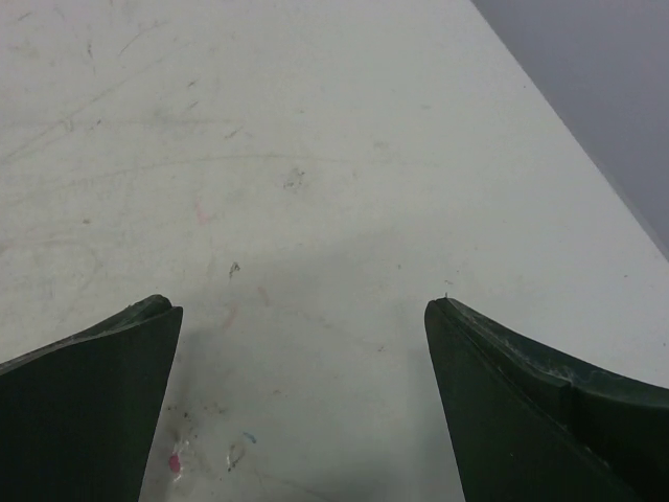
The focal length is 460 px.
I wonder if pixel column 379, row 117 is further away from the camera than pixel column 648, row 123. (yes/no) no
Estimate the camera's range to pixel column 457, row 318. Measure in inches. Close to 4.9 inches.
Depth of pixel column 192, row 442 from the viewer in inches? Looks like 6.0 inches.
